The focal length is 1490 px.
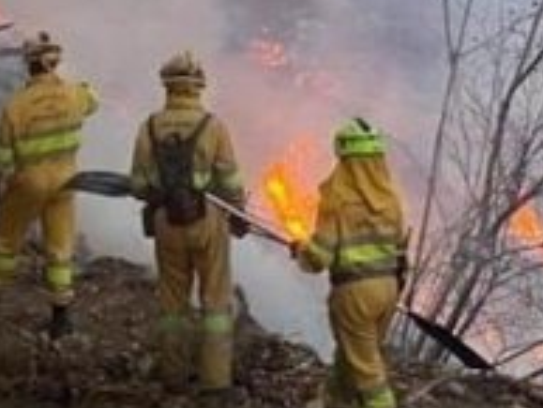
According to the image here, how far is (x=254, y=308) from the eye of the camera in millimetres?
16765

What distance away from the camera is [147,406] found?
8.22 meters

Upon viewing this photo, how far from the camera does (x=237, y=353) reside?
8.80m

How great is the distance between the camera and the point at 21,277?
386 inches

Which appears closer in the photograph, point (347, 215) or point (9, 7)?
point (347, 215)

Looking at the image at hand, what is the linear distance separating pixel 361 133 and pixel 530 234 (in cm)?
923

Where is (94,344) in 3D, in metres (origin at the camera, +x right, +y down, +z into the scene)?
(-1.03, 0.82, 8.73)

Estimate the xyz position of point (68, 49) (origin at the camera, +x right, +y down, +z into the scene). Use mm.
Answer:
(-2978, -2271, 21751)

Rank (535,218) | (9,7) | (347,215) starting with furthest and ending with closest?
(9,7), (535,218), (347,215)

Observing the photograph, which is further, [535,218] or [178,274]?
[535,218]

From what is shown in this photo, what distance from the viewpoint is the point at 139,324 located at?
9.16m

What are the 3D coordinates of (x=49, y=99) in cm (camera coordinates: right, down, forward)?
(-131, -61, 870)

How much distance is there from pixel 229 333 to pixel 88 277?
1.86 m

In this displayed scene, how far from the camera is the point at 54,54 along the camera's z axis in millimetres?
8795

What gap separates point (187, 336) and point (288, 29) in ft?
66.6

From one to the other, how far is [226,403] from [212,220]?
100 cm

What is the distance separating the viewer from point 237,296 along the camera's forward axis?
9954 mm

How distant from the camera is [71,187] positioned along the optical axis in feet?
28.8

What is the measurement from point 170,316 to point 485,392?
1.86m

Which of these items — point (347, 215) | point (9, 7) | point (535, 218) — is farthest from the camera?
point (9, 7)

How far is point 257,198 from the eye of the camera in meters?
24.1

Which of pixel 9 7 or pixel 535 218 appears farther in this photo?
pixel 9 7

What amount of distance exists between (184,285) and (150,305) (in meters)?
1.10
